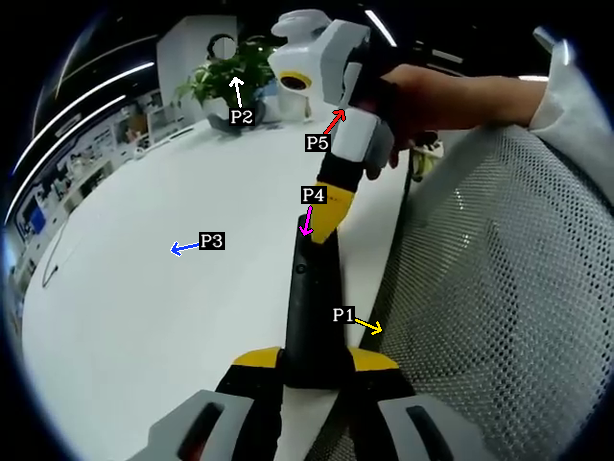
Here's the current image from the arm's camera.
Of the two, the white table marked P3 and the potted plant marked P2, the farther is the potted plant.
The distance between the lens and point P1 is 13.9cm.
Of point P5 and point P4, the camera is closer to point P5.
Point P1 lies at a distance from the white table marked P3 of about 23.0cm.
